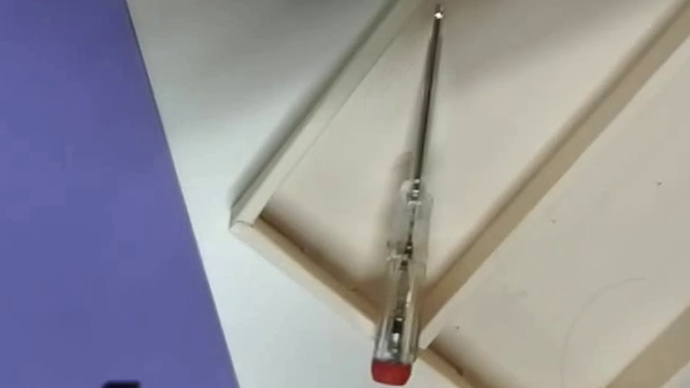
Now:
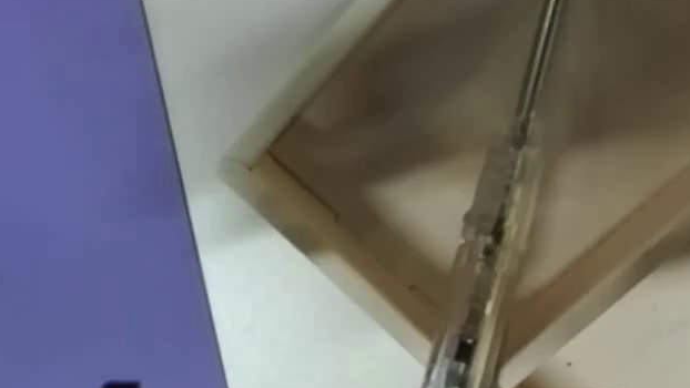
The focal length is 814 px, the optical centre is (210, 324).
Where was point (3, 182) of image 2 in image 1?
[69, 248]
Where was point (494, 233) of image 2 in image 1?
[407, 252]
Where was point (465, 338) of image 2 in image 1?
[396, 318]
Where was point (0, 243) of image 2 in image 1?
[68, 290]
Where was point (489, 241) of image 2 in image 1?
[404, 257]
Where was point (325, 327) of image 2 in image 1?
[300, 323]
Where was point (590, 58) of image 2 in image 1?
[449, 139]
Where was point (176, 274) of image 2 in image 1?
[196, 298]
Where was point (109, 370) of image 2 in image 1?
[151, 371]
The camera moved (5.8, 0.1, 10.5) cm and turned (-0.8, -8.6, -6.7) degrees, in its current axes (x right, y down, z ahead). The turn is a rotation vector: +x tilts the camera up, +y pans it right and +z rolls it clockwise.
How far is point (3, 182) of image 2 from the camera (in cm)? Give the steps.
Match in image 1: (69, 248)
Lens distortion: small
Corrected for the turn = (69, 248) rotated by (0.8, 8.6, 6.7) degrees = (202, 229)
Shift in x = 202 - 3 = 199 px
Pixels from centre = 202 - 210 = -8 px
Depth = (focal length * move right - pixels from centre * move ahead) / shift = (814 * 5.8 - (-8) * 10.5) / 199 = (4721.2 - (-84)) / 199 = 4805.2 / 199 = 24.1 cm
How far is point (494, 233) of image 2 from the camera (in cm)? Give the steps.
Match in image 1: (407, 252)
Lens distortion: small
Corrected for the turn = (407, 252) rotated by (0.8, 8.6, 6.7) degrees = (551, 269)
Shift in x = 551 - 494 = 57 px
Pixels from centre = 551 - 210 = 341 px
Depth = (focal length * move right - pixels from centre * move ahead) / shift = (814 * 5.8 - 341 * 10.5) / 57 = (4721.2 - 3580.5) / 57 = 1140.7 / 57 = 20.0 cm
